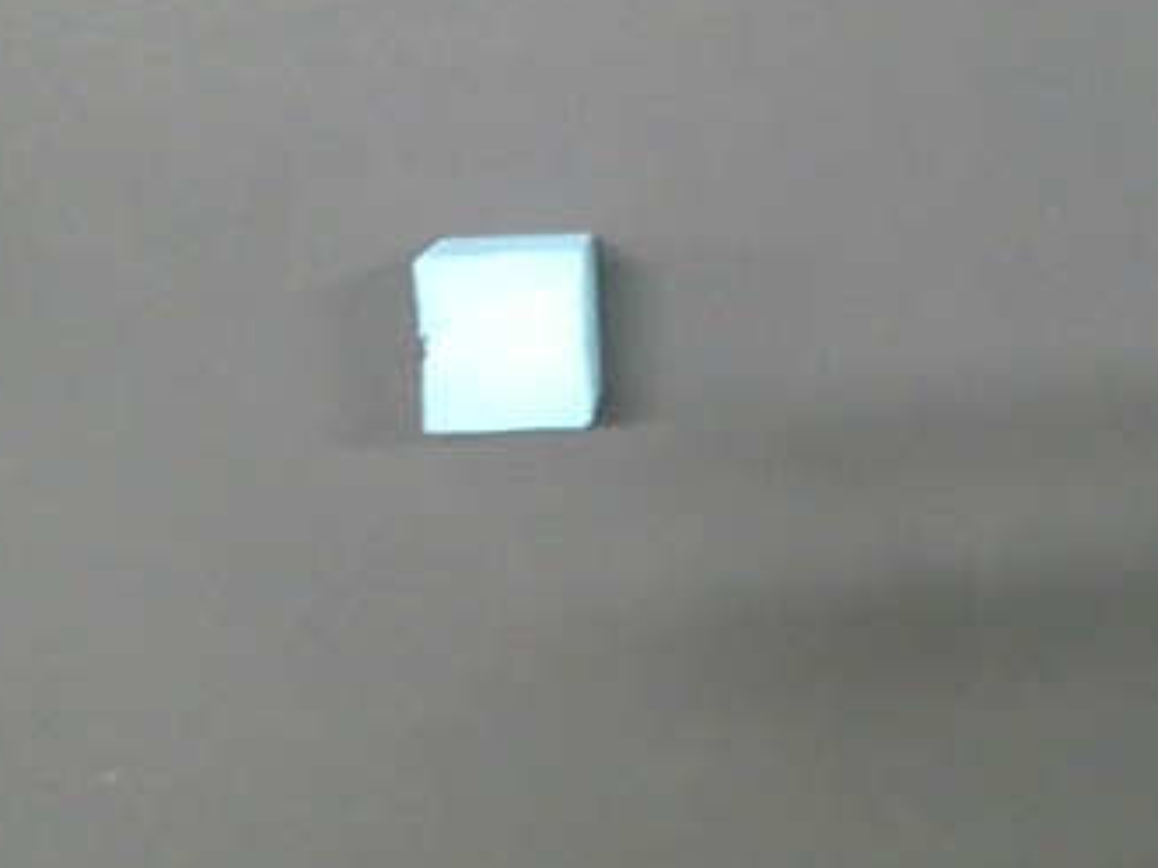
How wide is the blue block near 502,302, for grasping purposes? That'd be about 6.1 cm.
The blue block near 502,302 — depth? The depth is 46.9 cm.
